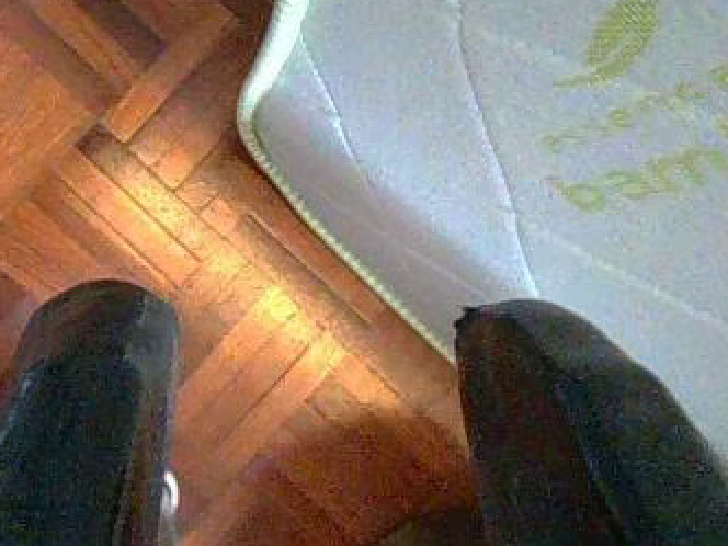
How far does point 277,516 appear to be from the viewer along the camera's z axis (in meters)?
0.668

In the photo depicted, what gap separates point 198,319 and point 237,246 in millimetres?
61

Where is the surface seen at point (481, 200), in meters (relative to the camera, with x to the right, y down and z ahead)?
(0.048, -0.030, 0.379)

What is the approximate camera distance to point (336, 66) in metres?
0.396

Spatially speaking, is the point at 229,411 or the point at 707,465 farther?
the point at 229,411

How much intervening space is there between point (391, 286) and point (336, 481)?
0.527ft

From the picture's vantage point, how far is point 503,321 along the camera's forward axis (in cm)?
9.5

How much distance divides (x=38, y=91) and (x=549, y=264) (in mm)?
423

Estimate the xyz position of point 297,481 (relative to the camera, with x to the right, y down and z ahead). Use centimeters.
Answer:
(-5.1, 15.8, 67.1)

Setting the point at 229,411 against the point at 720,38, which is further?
the point at 229,411

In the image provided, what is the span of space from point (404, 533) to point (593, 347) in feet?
2.068

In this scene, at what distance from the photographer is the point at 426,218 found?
1.459 ft

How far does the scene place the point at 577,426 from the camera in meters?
0.074

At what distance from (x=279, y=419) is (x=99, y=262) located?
0.178m

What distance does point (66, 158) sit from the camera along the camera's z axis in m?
0.631

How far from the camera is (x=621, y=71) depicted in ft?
0.831

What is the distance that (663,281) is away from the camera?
319mm

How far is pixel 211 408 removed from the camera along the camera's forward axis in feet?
2.154

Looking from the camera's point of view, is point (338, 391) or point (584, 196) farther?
point (338, 391)

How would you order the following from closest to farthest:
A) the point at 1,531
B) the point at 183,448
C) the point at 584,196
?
the point at 1,531
the point at 584,196
the point at 183,448

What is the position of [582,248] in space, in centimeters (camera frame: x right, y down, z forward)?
(8.1, -0.9, 34.1)

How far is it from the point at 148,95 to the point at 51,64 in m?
0.073

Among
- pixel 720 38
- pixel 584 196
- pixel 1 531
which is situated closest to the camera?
pixel 1 531
